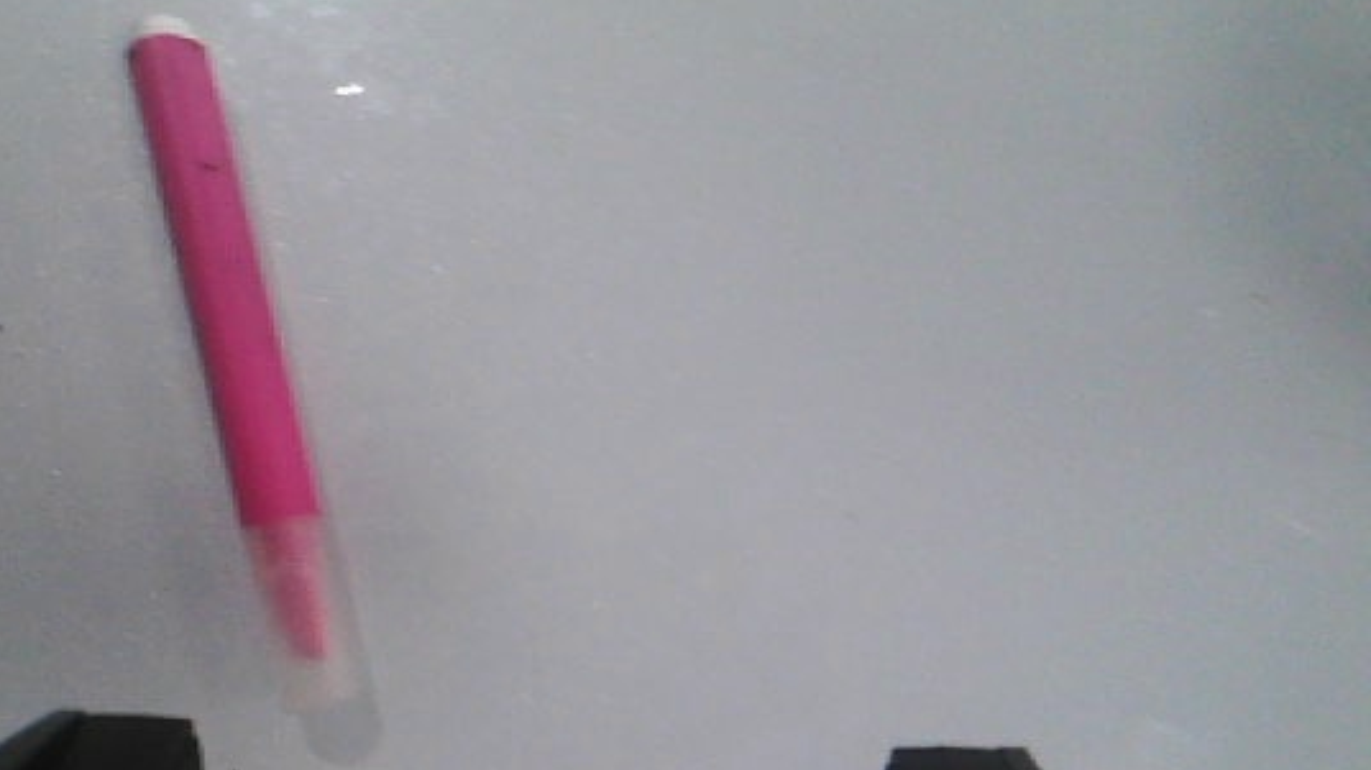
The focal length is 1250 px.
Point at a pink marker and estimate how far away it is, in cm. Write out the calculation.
Pixel: (264, 448)
Edges: (205, 369), (280, 351)
Span in the image = sqrt((280 - 205)^2 + (369 - 351)^2) = 77 px
Physical span ≈ 1.5 cm
Depth = focal length * physical span / span in the image = 1250 * 1.5 / 77 = 24.4 cm
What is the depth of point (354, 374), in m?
0.251
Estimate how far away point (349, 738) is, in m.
0.247
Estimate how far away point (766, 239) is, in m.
0.255
